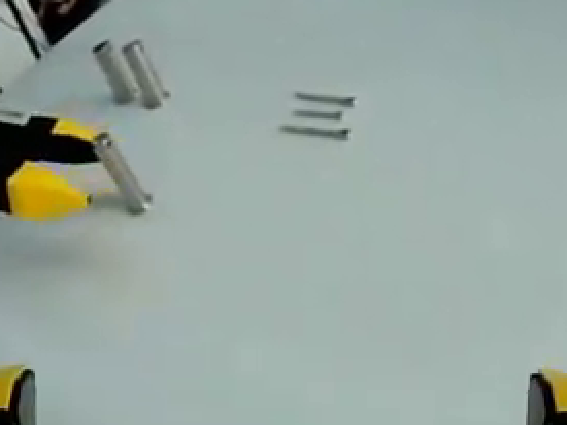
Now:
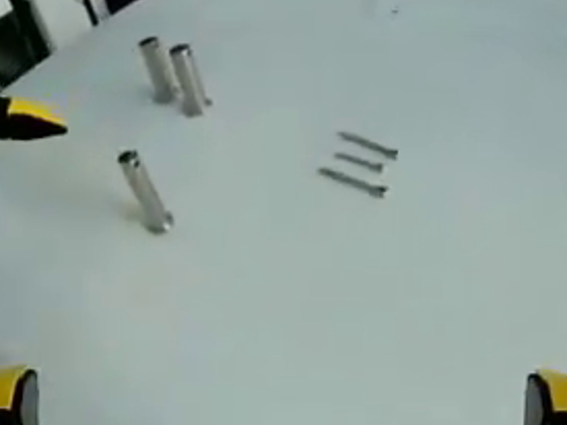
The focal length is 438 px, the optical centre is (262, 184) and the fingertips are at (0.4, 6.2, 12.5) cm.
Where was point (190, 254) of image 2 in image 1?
[172, 231]
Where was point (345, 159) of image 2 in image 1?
[304, 115]
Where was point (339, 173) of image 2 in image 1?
[301, 127]
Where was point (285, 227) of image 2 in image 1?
[259, 184]
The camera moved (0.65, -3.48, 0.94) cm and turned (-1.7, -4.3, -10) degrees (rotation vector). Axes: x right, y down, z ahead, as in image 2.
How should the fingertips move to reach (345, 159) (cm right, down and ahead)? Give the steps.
Same point in image 1: (304, 115)
Lens distortion: small
With the camera's turn undone = (304, 115) rotated by (1.7, 4.3, 10) degrees = (350, 112)
Disparity in y = 112 - 159 = -47 px
Pixels from centre = 112 - 184 = -72 px
Depth = (focal length · move down - pixels from centre · move ahead) / disparity = (438 · (-3.48) - (-72) · 0.94) / (-47) = (-1524.24 - (-67.68)) / (-47) = -1456.56 / (-47) = 31.0 cm
Right of the camera = (x - centre x) · depth / focal length = (345 - 262) · 31.0 / 438 = 5.9 cm
Down from the camera = (y - centre y) · depth / focal length = (159 - 184) · 31.0 / 438 = -1.8 cm
From the fingertips = (right, down, depth) - fingertips = (5.9, -1.8, 31.0) - (0.4, 6.2, 12.5) = (5.5, -8.0, 18.5) cm
Would closing now pinch that exact spot? no
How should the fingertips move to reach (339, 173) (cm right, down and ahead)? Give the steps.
Same point in image 1: (301, 127)
Lens distortion: small
With the camera's turn undone = (301, 127) rotated by (1.7, 4.3, 10) degrees = (345, 124)
Disparity in y = 124 - 173 = -49 px
Pixels from centre = 124 - 184 = -60 px
Depth = (focal length · move down - pixels from centre · move ahead) / disparity = (438 · (-3.48) - (-60) · 0.94) / (-49) = (-1524.24 - (-56.4)) / (-49) = -1467.84 / (-49) = 30.0 cm
Right of the camera = (x - centre x) · depth / focal length = (339 - 262) · 30.0 / 438 = 5.3 cm
Down from the camera = (y - centre y) · depth / focal length = (173 - 184) · 30.0 / 438 = -0.8 cm
From the fingertips = (right, down, depth) - fingertips = (5.3, -0.8, 30.0) - (0.4, 6.2, 12.5) = (4.9, -7.0, 17.5) cm
Would closing now pinch that exact spot? no
